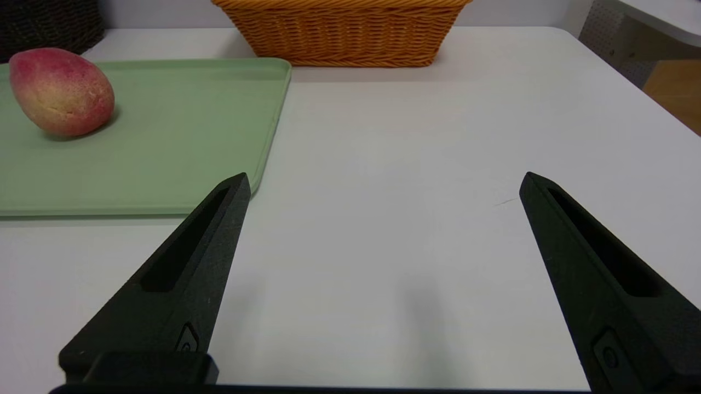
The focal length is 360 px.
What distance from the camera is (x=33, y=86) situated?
29.0 centimetres

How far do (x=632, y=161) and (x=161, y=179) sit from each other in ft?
1.293

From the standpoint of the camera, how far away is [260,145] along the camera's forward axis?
0.320 meters

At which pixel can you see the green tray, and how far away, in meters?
(165, 164), 0.301 meters

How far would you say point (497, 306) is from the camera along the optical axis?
203mm

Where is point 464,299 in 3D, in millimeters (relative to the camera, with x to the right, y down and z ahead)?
(65, 58, 207)

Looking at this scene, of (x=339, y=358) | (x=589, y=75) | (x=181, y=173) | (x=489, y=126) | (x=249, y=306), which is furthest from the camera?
(x=589, y=75)

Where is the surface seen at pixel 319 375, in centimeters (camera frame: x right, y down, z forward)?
(-1.7, 8.8, 17.6)

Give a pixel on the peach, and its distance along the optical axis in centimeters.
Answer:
(62, 92), 29.9 centimeters

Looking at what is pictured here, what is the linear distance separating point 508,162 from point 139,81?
0.418m

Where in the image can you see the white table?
(417, 164)

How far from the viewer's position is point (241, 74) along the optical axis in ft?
1.409

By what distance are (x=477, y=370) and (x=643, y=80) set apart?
984 mm

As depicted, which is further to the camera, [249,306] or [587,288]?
[249,306]

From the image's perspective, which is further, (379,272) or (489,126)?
(489,126)

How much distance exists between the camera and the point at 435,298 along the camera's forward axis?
20.7 centimetres

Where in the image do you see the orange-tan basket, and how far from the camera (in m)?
(339, 33), 0.404 m

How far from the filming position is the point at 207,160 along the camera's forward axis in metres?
0.304

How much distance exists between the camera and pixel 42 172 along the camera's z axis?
295 millimetres

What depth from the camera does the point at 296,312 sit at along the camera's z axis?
0.202 meters

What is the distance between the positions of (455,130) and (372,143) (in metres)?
0.083
